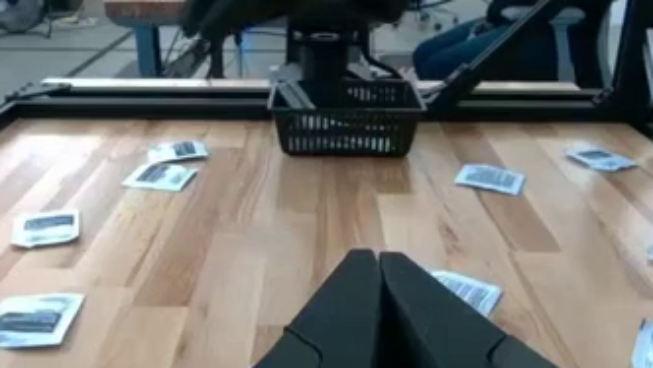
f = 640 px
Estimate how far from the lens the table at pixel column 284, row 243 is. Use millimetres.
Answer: It's roughly 487 millimetres from the lens.
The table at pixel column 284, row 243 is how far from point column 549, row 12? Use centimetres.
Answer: Straight line: 43.8 centimetres.
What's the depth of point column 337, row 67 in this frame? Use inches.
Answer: The depth is 28.2 inches.
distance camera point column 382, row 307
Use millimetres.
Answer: Maybe 84 millimetres.
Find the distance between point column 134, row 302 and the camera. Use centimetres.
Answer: Around 41.3 centimetres.
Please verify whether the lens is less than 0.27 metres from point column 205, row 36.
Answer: no
